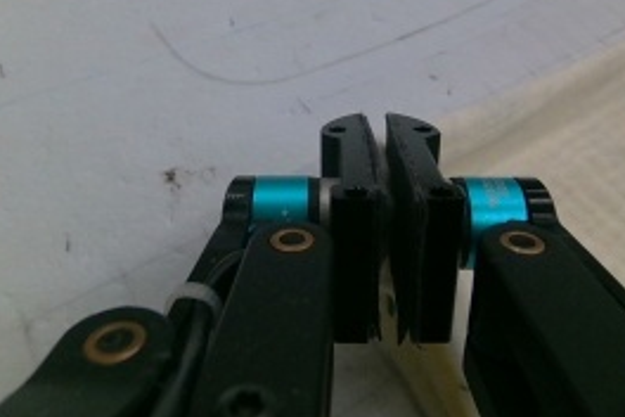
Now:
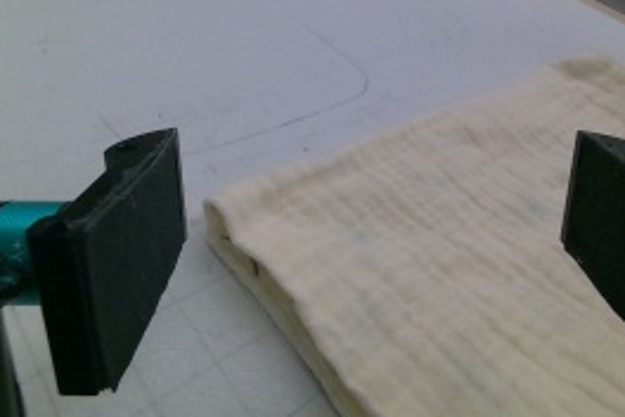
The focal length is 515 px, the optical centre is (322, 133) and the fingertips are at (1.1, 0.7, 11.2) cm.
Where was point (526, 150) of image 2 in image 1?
out of view
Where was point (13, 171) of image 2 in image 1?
[33, 107]
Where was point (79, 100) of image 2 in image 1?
out of view
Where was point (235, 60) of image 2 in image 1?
out of view
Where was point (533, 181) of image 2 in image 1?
out of view
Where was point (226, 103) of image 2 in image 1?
[321, 3]
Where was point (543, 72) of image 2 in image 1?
out of view
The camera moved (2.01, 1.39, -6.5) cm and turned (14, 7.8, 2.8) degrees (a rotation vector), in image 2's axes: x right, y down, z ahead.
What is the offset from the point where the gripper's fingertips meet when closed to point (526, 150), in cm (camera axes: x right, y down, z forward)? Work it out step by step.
In image 1: out of view, so can't triangulate
Depth ~ 26.8 cm
Right of the camera = (x - centre x) * depth / focal length = (526 - 322) * 26.8 / 515 = 10.6 cm
Down from the camera = (y - centre y) * depth / focal length = (150 - 133) * 26.8 / 515 = 0.9 cm
Offset = (right, down, depth) - fingertips = (10.6, 0.9, 26.8) - (1.1, 0.7, 11.2) = (9.5, 0.2, 15.6) cm
Would the fingertips close on that exact spot? no
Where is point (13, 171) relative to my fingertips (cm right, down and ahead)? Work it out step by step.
In image 1: (33, 107)
Lens distortion: small
With the camera's turn undone = (33, 107) rotated by (-14, -7.8, -2.8) degrees = (-74, 256)
Shift in x = -74 - 13 = -87 px
Pixels from centre = -74 - 322 = -396 px
Depth = (focal length * move right - pixels from centre * move ahead) / shift = (515 * 2.01 - (-396) * (-6.5)) / (-87) = (1035.15 - 2574) / (-87) = -1538.85 / (-87) = 17.7 cm
Right of the camera = (x - centre x) * depth / focal length = (13 - 322) * 17.7 / 515 = -10.6 cm
Down from the camera = (y - centre y) * depth / focal length = (171 - 133) * 17.7 / 515 = 1.3 cm
Offset = (right, down, depth) - fingertips = (-10.6, 1.3, 17.7) - (1.1, 0.7, 11.2) = (-11.7, 0.6, 6.5) cm
Would the fingertips close on that exact spot? no
